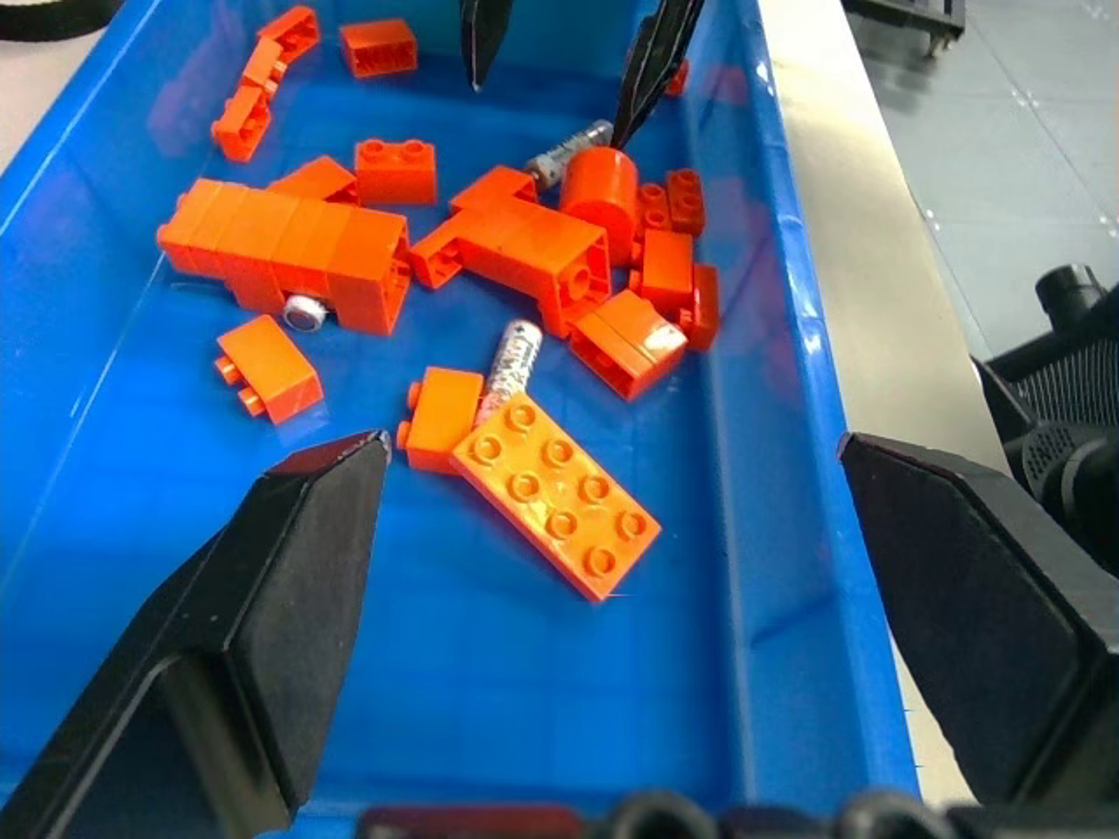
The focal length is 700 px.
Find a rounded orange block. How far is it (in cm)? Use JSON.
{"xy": [600, 184], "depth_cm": 24.7}
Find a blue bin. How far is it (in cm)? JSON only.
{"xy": [731, 680], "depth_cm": 18.3}
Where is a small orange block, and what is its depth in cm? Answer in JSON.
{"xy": [518, 458], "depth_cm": 19.5}
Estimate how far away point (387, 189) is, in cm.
26.5
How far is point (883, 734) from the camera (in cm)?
12.8
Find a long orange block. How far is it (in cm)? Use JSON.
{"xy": [441, 401], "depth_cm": 20.9}
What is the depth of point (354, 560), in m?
0.086
